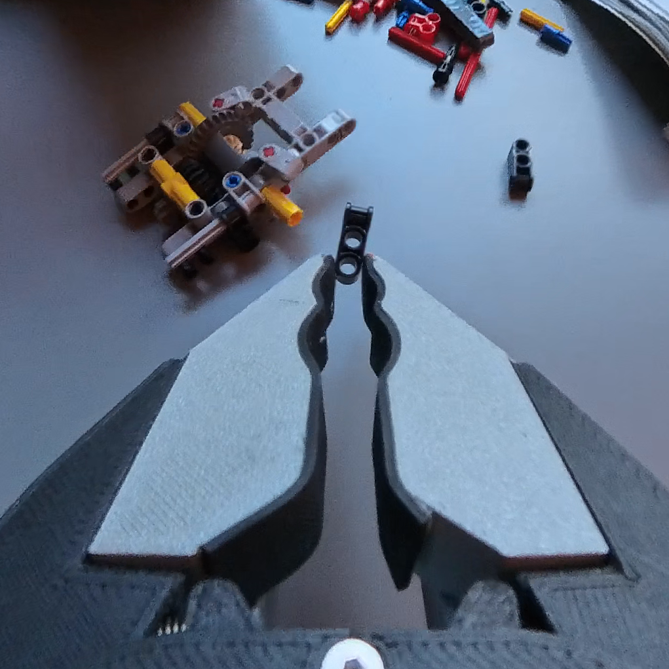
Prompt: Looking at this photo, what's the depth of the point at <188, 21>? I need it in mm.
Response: Roughly 257 mm

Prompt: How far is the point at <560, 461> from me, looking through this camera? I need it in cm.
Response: Roughly 7.7 cm

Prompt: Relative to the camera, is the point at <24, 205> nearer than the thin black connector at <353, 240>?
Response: Nope

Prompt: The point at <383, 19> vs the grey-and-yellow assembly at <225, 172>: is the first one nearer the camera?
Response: Nope

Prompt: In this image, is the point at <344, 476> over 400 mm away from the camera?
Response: Nope

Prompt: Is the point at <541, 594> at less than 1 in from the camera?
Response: Nope

